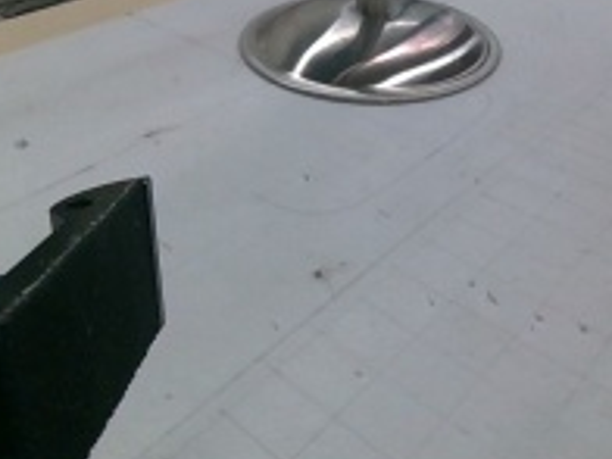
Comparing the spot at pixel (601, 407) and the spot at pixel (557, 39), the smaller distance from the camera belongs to the spot at pixel (601, 407).
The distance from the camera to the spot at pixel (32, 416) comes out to 7.2 cm.
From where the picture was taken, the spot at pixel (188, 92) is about 34.3 cm away.
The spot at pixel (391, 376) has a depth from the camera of 20.6 cm.
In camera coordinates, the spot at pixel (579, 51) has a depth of 37.7 cm.
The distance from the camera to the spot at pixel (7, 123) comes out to 32.2 cm.
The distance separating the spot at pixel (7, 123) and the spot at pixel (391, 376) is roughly 22.1 cm.
